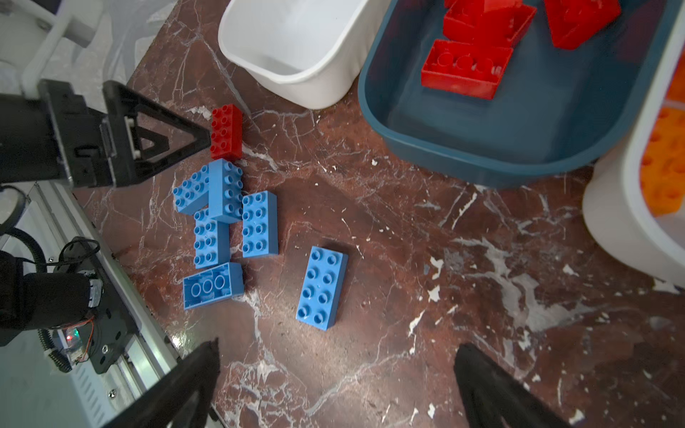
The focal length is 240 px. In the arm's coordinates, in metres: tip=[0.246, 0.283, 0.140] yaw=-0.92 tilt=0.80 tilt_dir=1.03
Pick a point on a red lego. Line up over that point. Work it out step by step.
Red lego: pixel (465, 69)
Spot straight below the gripper: (383, 314)
Error right in the image ≈ 0.085 m
Error up in the image ≈ 0.191 m
Image right, in the arm's axes = (cos(yaw), sin(yaw)) = (cos(-0.92), sin(-0.92)) = (0.606, -0.796)
Image up, in the arm's axes = (-sin(yaw), cos(yaw)) = (0.796, 0.606)
Move = error right · image right + error up · image up = 0.085 · (0.606, -0.796) + 0.191 · (0.796, 0.606) = (0.204, 0.048) m
Target = tip + move = (0.246, 0.283) + (0.204, 0.048) = (0.450, 0.331) m
Distance to move = √(0.204² + 0.048²) = 0.210 m
Lined up before the move (within 0.02 m)? 0.210 ≥ 0.02, so no
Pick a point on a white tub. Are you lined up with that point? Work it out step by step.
White tub: pixel (300, 43)
Spot straight below the gripper: (383, 314)
Error right in the image ≈ -0.086 m
Error up in the image ≈ 0.302 m
Image right, in the arm's axes = (cos(yaw), sin(yaw)) = (cos(-0.92), sin(-0.92)) = (0.606, -0.796)
Image up, in the arm's axes = (-sin(yaw), cos(yaw)) = (0.796, 0.606)
Move = error right · image right + error up · image up = -0.086 · (0.606, -0.796) + 0.302 · (0.796, 0.606) = (0.188, 0.251) m
Target = tip + move = (0.246, 0.283) + (0.188, 0.251) = (0.434, 0.534) m
Distance to move = √(0.188² + 0.251²) = 0.314 m
Lined up (within 0.02 m)? 0.314 ≥ 0.02, so no
